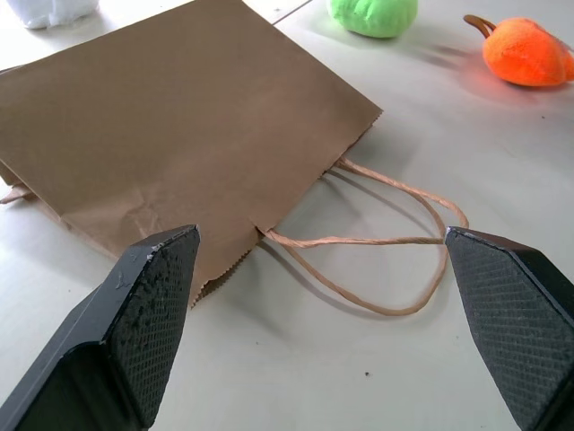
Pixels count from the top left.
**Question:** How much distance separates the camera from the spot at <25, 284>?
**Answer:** ~18.4 cm

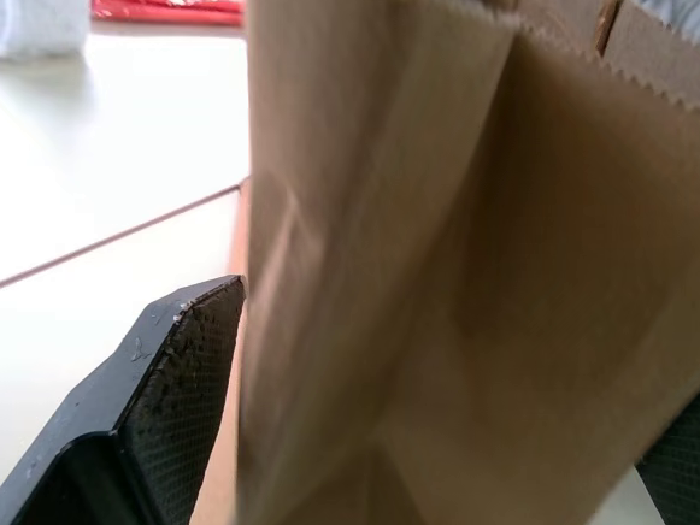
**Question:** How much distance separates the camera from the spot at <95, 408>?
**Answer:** ~6.0 cm

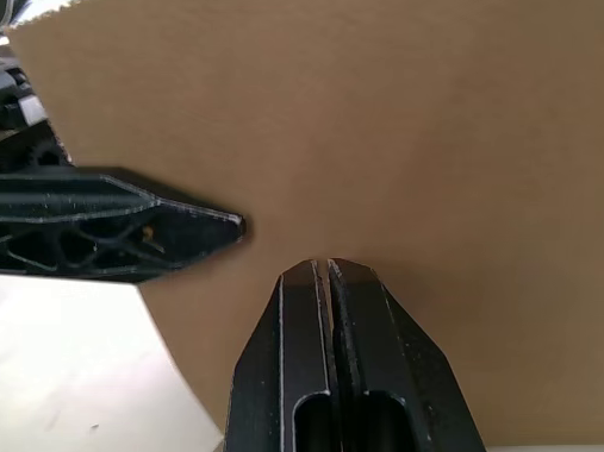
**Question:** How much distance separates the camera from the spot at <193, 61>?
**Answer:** ~8.6 cm

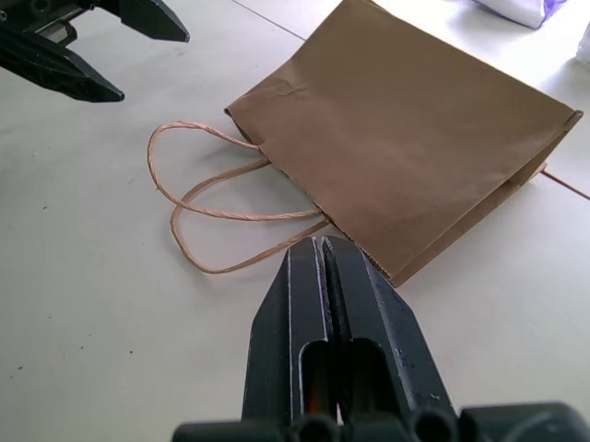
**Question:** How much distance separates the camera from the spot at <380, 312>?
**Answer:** ~6.6 cm

